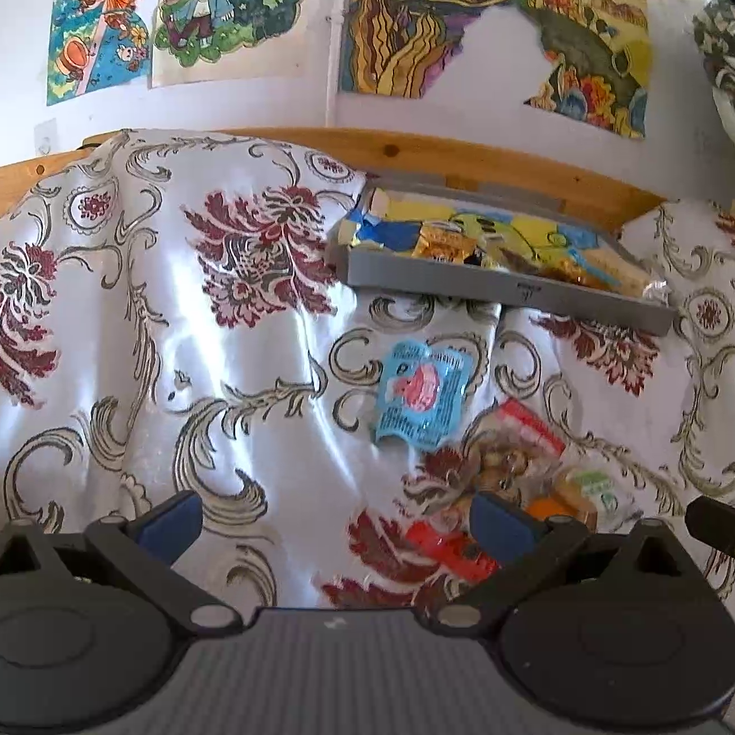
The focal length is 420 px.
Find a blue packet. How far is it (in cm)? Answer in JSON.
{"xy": [422, 381], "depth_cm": 29.8}
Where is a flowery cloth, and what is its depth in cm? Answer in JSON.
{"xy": [152, 333], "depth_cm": 24.3}
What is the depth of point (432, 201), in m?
0.534
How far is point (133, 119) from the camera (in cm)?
54.6
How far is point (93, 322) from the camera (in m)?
0.276
